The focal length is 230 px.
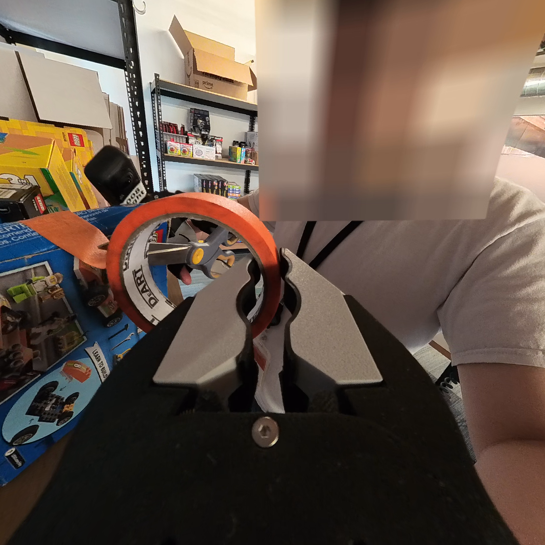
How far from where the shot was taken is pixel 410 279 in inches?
11.47

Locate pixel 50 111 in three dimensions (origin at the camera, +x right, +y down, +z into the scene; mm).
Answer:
(-349, -253, 360)

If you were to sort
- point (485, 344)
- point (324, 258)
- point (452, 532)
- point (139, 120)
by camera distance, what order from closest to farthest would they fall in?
1. point (452, 532)
2. point (485, 344)
3. point (324, 258)
4. point (139, 120)

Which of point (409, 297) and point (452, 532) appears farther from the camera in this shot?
point (409, 297)

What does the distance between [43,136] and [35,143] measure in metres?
0.168

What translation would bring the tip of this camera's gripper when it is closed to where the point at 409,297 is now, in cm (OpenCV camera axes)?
(17.6, 4.6, 14.0)

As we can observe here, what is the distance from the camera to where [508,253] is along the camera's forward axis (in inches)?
9.32

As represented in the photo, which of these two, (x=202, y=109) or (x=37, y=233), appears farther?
(x=202, y=109)

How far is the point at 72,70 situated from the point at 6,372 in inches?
19.47

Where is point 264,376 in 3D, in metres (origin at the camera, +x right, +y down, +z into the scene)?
(-0.017, 0.223, 0.492)

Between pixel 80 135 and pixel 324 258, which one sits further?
pixel 80 135

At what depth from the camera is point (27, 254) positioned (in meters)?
0.130

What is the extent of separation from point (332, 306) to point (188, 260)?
17.7 cm

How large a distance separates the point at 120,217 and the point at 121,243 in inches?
2.59

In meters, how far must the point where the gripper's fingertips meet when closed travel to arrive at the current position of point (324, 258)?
0.222

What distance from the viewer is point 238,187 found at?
2.840 m

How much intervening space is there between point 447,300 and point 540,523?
0.189 m

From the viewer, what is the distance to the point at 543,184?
10.121 ft

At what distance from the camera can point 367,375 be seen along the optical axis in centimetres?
6.5

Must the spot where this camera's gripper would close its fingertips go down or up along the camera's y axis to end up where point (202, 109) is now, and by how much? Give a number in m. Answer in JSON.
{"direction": "up", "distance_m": 1.835}

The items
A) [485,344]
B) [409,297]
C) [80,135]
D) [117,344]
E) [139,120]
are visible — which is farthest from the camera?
[139,120]

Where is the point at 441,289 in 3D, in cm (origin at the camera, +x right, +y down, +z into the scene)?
(20.4, 2.1, 27.6)

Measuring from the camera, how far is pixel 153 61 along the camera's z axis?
7.777 ft

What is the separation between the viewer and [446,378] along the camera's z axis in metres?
1.308

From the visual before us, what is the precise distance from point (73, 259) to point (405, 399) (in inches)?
7.69

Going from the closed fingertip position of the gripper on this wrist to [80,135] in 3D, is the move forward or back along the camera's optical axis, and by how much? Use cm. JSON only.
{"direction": "forward", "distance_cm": 25.4}

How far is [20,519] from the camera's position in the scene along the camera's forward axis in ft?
0.466
